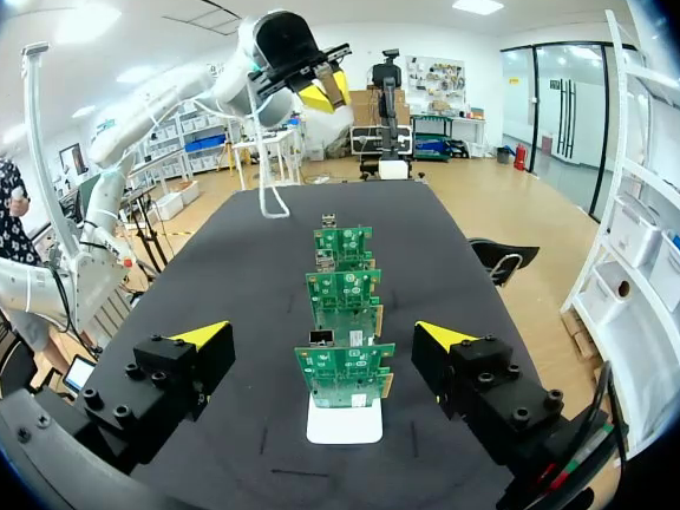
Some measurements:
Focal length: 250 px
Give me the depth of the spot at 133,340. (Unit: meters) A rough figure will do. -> 0.31 meters
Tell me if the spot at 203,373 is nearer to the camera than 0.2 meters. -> yes
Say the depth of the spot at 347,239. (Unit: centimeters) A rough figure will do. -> 28 centimeters
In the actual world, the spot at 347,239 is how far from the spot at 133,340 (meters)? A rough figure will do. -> 0.41 meters
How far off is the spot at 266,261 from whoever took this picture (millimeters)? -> 489 millimeters
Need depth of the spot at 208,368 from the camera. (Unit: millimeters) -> 75 millimeters
